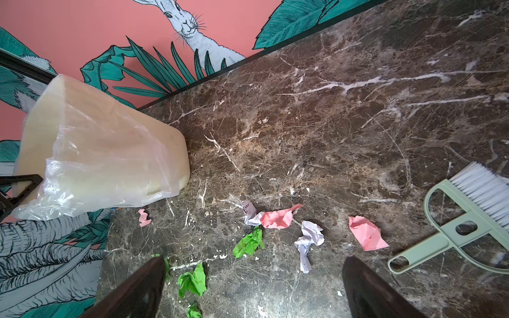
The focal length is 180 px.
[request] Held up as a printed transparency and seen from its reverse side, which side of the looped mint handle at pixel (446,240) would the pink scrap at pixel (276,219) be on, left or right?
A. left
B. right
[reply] B. right
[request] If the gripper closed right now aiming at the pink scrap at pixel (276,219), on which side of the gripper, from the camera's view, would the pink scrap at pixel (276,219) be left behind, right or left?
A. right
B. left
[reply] A. right
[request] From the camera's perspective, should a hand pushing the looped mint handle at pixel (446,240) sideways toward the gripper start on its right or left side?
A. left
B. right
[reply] B. right
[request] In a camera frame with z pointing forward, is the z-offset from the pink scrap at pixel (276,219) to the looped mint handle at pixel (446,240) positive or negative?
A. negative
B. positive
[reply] A. negative
